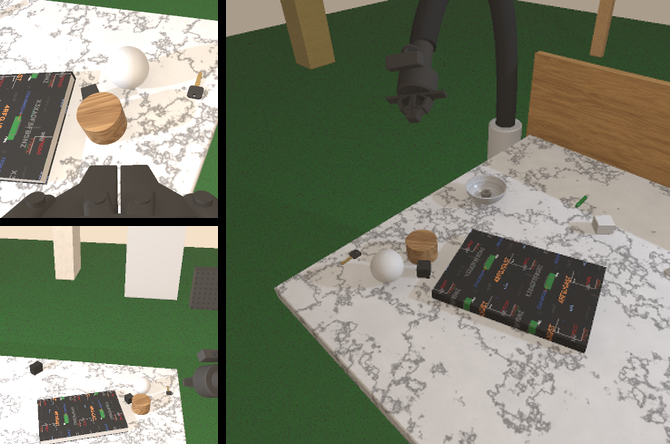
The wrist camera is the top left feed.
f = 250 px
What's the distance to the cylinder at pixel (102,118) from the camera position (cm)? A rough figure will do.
Close to 29 centimetres.
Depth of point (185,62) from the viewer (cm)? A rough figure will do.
Maybe 36 centimetres.
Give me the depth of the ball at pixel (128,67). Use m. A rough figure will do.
It's roughly 0.31 metres from the lens.
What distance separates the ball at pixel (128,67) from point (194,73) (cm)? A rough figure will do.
About 10 centimetres.
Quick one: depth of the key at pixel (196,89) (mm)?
322 millimetres from the camera.
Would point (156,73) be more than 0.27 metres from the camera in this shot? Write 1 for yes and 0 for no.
1
